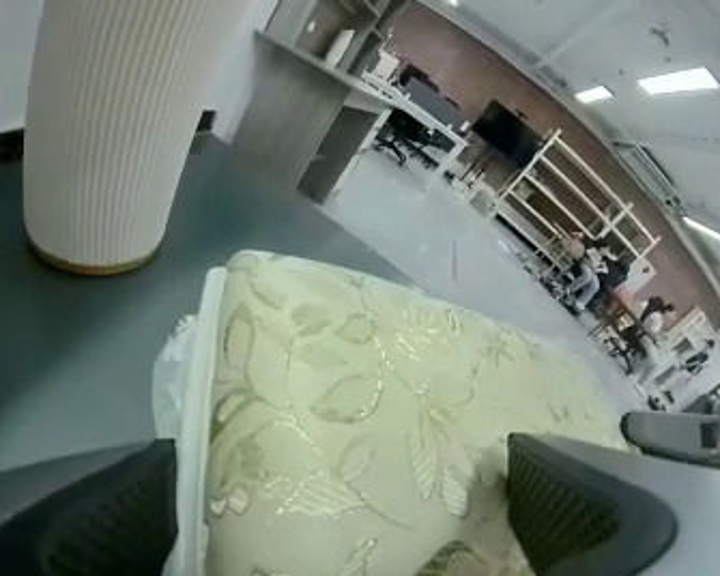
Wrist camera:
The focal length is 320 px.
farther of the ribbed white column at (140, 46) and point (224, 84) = point (224, 84)
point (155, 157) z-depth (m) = 0.4
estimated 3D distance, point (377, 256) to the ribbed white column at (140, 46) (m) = 1.0
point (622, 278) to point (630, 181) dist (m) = 1.7
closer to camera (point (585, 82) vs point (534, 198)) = point (585, 82)
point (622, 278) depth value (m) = 5.0
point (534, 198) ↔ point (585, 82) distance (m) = 2.1
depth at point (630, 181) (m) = 4.8
